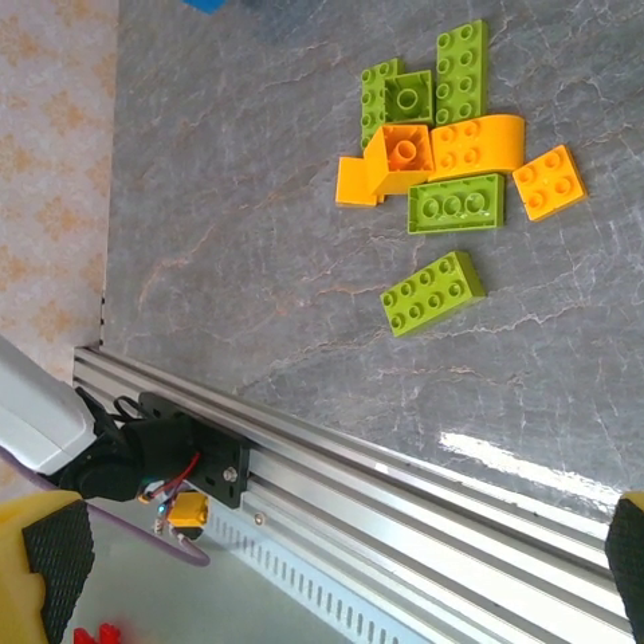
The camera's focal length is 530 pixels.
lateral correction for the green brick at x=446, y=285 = 6.1 centimetres to the right
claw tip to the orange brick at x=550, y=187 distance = 25.1 centimetres
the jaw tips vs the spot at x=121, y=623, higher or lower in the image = higher
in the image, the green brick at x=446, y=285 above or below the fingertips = above
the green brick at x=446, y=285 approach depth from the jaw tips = 23.3 centimetres
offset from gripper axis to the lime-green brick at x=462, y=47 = 7.2 centimetres to the right and 8.2 centimetres up
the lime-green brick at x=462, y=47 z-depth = 32.7 centimetres
